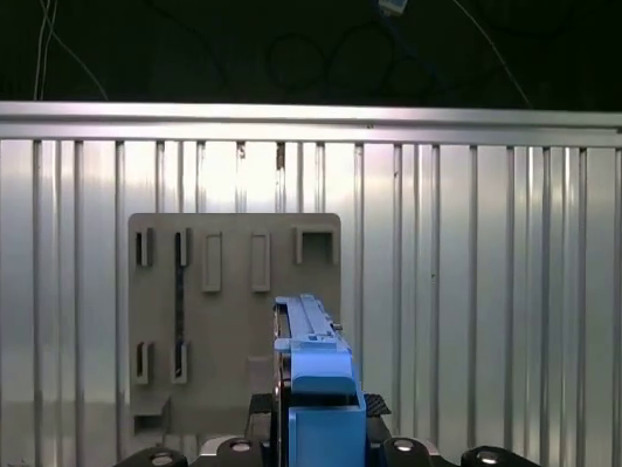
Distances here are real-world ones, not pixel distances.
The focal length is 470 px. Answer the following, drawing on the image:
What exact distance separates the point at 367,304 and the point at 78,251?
294 mm

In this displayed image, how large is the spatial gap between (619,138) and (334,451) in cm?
52.4

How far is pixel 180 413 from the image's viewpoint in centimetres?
44.6

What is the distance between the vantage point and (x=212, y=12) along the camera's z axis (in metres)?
1.287

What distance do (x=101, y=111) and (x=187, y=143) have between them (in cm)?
9.0

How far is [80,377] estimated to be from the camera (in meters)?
0.444

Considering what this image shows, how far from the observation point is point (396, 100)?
1.355m

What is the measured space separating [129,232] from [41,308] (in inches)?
4.75

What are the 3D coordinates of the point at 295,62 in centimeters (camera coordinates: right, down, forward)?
(-4.6, -48.4, 131.7)

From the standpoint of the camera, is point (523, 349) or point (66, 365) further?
point (523, 349)

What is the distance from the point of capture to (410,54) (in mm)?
1353

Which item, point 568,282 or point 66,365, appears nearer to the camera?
point 66,365

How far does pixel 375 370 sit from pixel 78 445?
30.7cm

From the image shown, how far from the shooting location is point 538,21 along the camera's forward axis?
4.591 ft

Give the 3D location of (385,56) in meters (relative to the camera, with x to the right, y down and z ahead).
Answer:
(0.211, -0.506, 1.345)

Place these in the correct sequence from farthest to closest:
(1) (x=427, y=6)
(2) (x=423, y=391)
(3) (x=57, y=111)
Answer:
1. (1) (x=427, y=6)
2. (2) (x=423, y=391)
3. (3) (x=57, y=111)

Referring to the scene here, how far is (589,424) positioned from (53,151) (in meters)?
0.620

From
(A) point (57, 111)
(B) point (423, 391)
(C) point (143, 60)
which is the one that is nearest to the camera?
(A) point (57, 111)

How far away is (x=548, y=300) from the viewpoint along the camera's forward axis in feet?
1.639

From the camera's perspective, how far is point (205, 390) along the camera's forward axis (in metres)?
0.449

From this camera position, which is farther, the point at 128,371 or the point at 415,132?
the point at 415,132

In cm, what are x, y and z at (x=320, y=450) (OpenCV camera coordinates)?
(0.3, 5.8, 12.3)

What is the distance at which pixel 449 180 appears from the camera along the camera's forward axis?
0.488 metres
